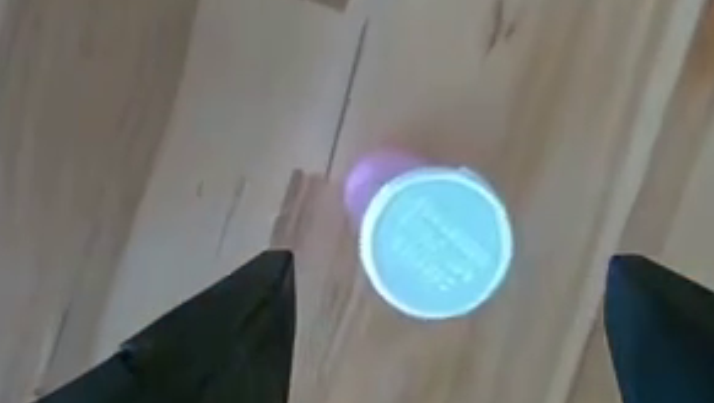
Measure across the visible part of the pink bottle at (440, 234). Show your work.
Actual size ≈ 2.7 cm
Edge pixels: (359, 234), (511, 234)
Apparent size = 511 − 359 = 152 px
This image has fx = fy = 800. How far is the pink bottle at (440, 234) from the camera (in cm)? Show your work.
Depth = focal length × actual size / apparent size = 800 × 2.7 / 152 = 14.2 cm
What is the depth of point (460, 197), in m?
0.138
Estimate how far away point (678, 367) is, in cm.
8.6
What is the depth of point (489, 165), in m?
0.208
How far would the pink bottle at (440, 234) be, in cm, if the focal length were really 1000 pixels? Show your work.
Depth = focal length × actual size / apparent size = 1000 × 2.7 / 152 = 17.8 cm
